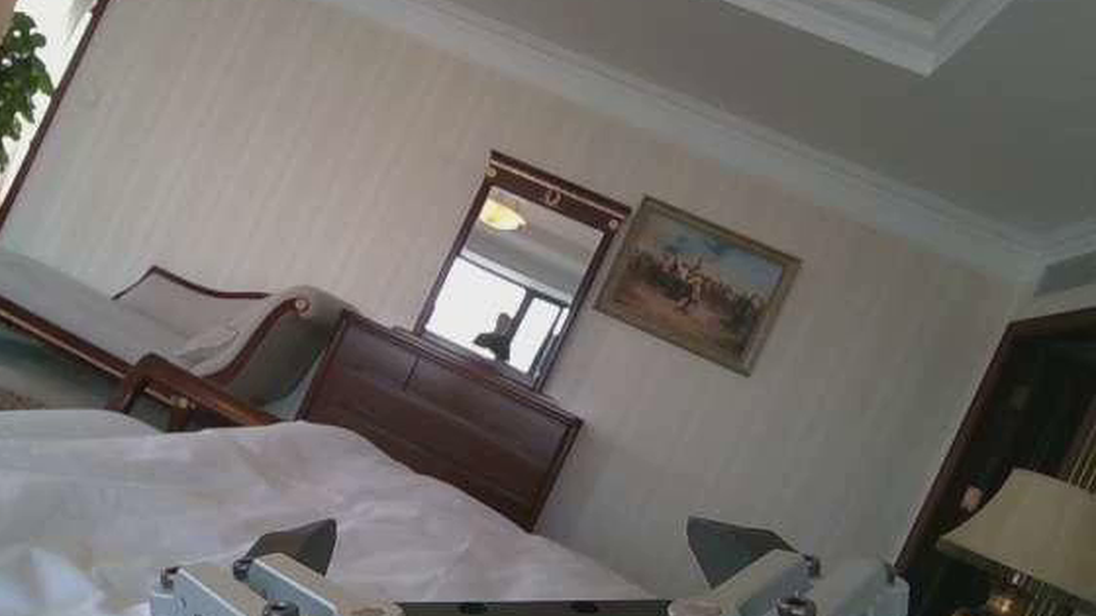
In this image, is the framed painting narrower than 0.6 metres?
A: Yes B: No
B

Which of the two, the framed painting or the chaise longue, is further from the camera?
A: the chaise longue B: the framed painting
B

So how far away from us is the dark dresser in this picture?
A: 1.68 metres B: 3.29 metres
B

